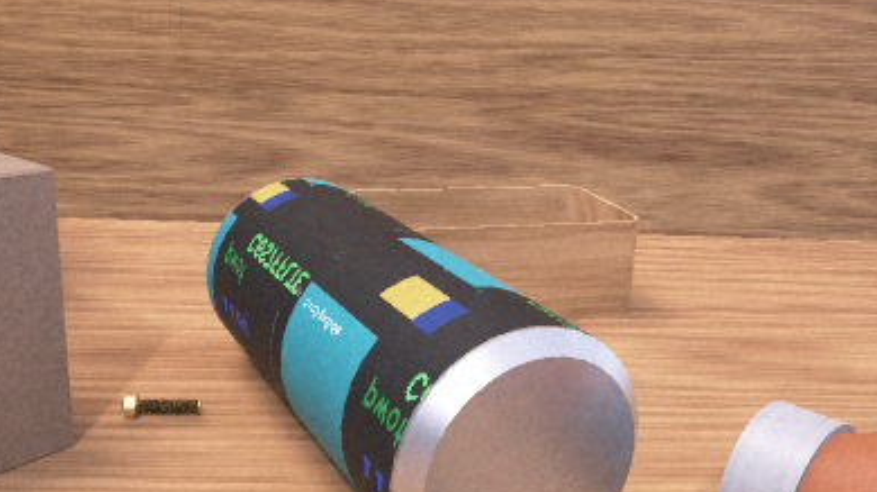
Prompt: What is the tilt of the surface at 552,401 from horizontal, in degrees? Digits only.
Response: 90

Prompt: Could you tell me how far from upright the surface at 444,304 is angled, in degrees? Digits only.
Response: 73

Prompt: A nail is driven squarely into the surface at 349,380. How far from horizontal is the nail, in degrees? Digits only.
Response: 22

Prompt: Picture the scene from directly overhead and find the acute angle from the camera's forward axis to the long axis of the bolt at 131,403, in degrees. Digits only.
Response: 85

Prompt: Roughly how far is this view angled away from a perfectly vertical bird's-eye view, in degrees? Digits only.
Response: 74

